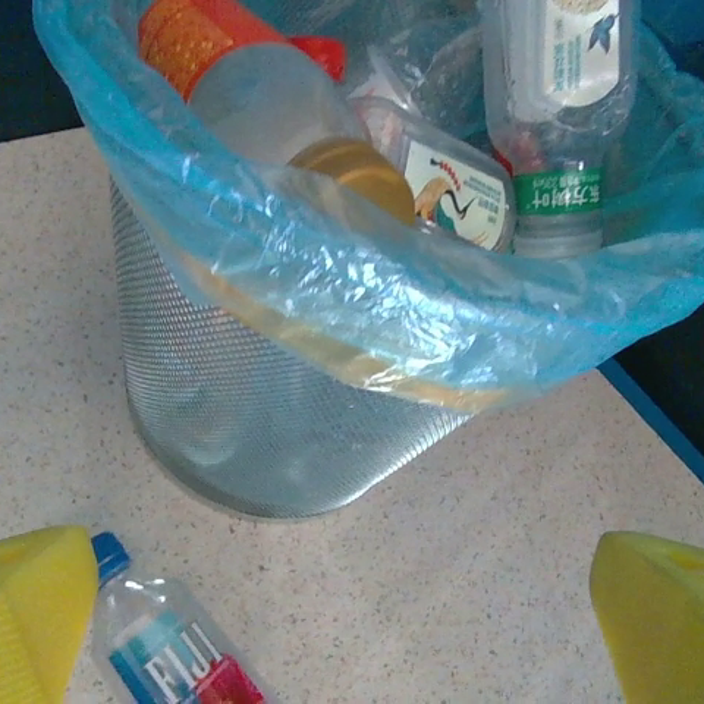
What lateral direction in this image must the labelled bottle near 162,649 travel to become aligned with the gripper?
right
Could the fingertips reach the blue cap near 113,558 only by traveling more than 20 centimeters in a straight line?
yes
